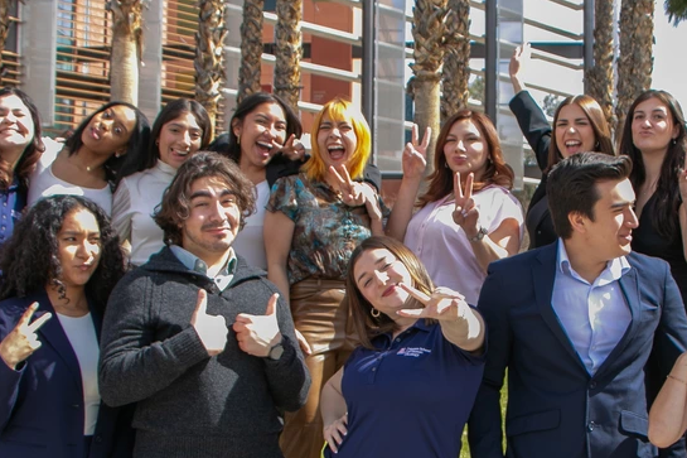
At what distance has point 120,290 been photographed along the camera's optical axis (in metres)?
3.64

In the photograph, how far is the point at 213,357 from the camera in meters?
3.61

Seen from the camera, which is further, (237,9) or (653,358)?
(237,9)

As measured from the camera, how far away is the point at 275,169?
15.9ft

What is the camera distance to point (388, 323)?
3.64 metres

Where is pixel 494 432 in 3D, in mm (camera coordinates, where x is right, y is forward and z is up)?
(514, 3614, -691)

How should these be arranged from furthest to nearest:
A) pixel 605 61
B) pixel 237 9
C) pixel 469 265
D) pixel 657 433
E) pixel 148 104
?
pixel 237 9 > pixel 148 104 > pixel 605 61 > pixel 469 265 > pixel 657 433

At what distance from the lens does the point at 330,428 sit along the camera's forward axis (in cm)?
365

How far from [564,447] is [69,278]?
1.77 metres

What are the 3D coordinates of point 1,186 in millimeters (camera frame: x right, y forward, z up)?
(-1440, 4737, 175)

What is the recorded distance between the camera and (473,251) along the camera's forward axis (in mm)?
4526

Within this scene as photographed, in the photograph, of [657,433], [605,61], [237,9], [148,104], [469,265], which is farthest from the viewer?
[237,9]

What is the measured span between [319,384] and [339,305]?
361mm

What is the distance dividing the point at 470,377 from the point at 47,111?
81.7 feet

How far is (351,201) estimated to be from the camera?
4595 millimetres

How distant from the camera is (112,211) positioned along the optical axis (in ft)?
15.4

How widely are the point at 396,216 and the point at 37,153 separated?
1.59 meters

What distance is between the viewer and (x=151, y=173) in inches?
187

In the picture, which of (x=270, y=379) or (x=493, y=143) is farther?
(x=493, y=143)

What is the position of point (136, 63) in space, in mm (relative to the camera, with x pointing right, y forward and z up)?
(-2393, 13027, 1911)

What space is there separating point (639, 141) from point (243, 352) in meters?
1.86

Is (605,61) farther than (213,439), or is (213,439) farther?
(605,61)

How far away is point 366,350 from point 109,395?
845 millimetres
